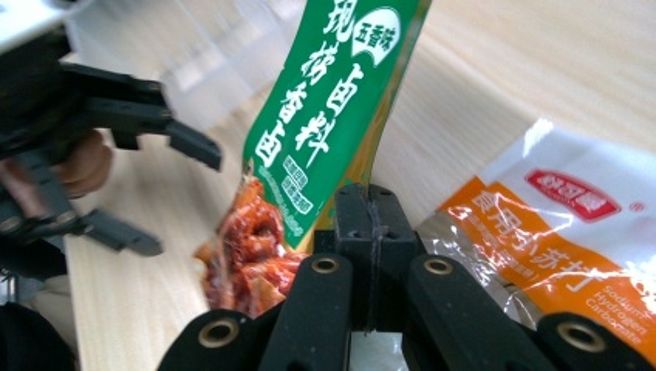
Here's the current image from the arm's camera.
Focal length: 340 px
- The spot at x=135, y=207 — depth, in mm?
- roughly 297 millimetres
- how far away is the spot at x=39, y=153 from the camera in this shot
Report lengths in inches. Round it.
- roughly 7 inches
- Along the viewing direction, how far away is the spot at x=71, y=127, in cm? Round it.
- roughly 20 centimetres
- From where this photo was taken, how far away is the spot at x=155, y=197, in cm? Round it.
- roughly 30 centimetres
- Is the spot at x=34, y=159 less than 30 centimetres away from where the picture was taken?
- yes
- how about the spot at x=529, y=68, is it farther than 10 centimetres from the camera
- yes
